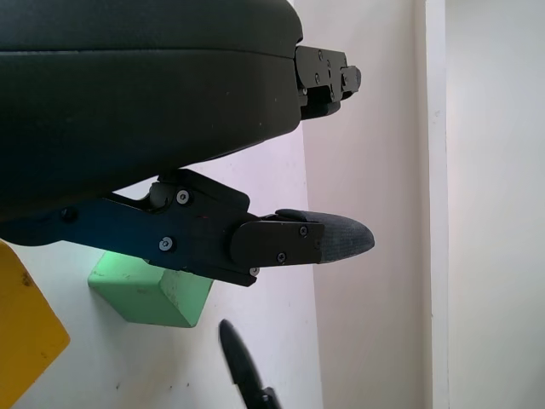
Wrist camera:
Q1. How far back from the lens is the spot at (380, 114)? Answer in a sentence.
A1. The range from the camera to the spot at (380, 114) is 0.540 m.

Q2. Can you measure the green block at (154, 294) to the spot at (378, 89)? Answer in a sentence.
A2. In the real scene, the green block at (154, 294) and the spot at (378, 89) are separated by 0.493 m, point to point.

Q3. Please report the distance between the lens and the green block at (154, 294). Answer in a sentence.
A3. From where the picture was taken, the green block at (154, 294) is about 0.161 m away.

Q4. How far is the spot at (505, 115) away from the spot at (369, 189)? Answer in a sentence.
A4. In the real scene, the spot at (505, 115) and the spot at (369, 189) are separated by 0.251 m, point to point.

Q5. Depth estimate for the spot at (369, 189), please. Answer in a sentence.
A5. The distance from the camera to the spot at (369, 189) is 0.564 m.

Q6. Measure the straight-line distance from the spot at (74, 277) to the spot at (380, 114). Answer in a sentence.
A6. From the spot at (74, 277) to the spot at (380, 114) it is 0.497 m.

